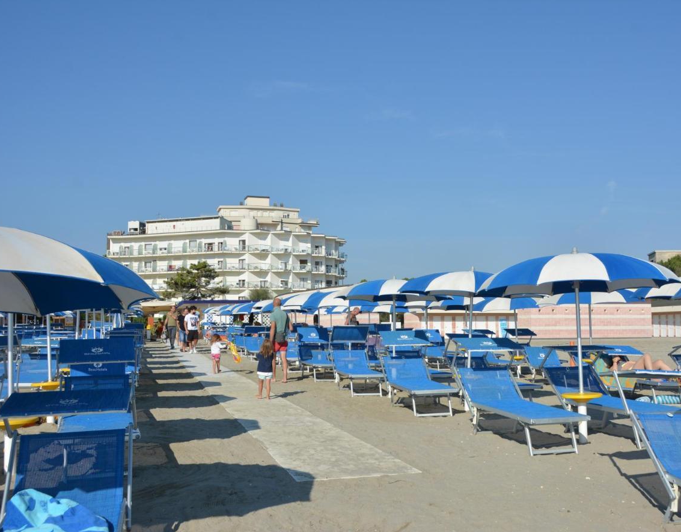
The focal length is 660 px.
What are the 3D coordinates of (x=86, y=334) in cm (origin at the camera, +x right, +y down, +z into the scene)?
(-661, 179, 1722)

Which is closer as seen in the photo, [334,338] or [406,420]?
[406,420]

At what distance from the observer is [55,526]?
3.63m

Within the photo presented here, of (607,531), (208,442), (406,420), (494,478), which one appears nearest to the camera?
(607,531)

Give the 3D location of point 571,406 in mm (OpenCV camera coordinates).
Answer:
(3014, 1829, 8646)

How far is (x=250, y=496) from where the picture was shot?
17.3 feet

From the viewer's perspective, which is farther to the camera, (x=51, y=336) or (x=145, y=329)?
(x=145, y=329)

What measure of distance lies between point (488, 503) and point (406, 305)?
61.7 ft

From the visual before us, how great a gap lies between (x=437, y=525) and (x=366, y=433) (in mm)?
3393

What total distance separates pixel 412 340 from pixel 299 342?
2.89 metres

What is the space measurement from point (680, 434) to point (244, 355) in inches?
746

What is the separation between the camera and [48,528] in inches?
143

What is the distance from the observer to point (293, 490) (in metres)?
5.43

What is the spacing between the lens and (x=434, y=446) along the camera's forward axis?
7.36 m

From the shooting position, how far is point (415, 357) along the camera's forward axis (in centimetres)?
1080

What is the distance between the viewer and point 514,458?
677cm

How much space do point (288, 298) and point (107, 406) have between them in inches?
706

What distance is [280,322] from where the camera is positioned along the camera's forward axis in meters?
11.9

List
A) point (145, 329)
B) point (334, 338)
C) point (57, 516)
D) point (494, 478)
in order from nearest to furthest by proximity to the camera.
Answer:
point (57, 516) < point (494, 478) < point (334, 338) < point (145, 329)

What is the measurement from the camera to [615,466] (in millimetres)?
6368

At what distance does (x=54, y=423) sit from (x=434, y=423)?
4.91 meters

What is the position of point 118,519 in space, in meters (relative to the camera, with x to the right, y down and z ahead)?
(-1.33, 1.52, 3.97)

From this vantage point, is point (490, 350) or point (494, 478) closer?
point (494, 478)
